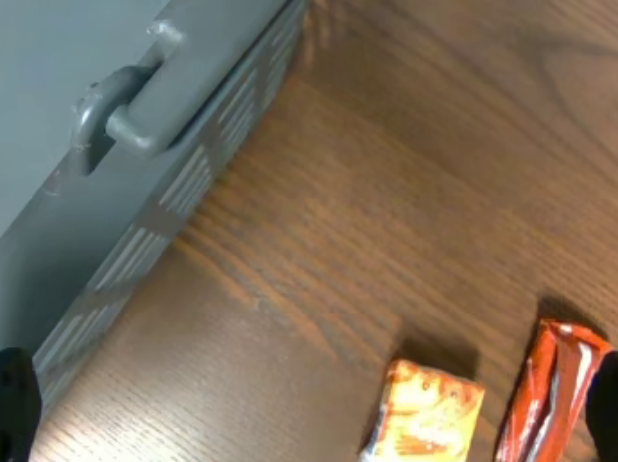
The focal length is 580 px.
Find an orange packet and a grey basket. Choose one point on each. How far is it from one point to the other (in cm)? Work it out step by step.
Orange packet: at (414, 455), depth ≈ 32.1 cm
Grey basket: at (15, 17), depth ≈ 34.1 cm
Difference in the image plane ≈ 34.0 cm
Depth difference = 34.1 - 32.1 = 2.0 cm
Total distance = √(difference in the image plane² + depth difference²) = √(34.0² + 2.0²) = 34.1 cm
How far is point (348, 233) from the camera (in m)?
0.38
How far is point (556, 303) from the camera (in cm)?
37.4
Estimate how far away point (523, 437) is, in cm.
34.1
